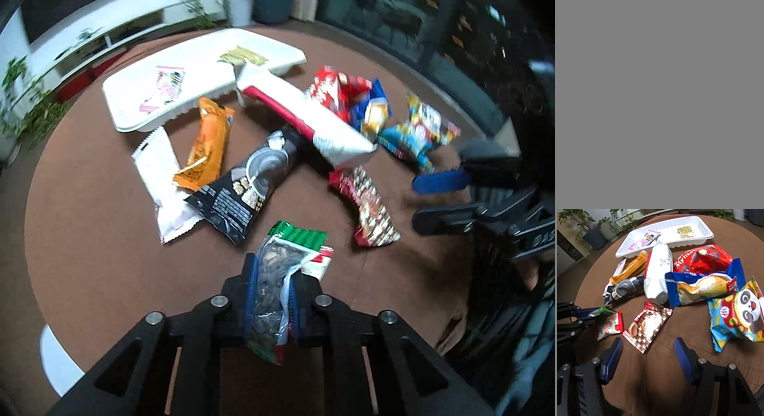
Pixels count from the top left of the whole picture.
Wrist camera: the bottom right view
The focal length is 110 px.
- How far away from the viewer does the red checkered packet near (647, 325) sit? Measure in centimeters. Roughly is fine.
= 16
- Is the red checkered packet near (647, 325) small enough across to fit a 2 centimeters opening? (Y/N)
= N
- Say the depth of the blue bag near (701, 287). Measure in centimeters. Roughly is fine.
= 13
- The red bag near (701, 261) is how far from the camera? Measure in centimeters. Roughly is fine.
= 14
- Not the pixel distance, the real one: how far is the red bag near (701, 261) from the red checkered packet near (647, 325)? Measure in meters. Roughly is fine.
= 0.13
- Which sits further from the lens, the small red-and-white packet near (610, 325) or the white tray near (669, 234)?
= white tray
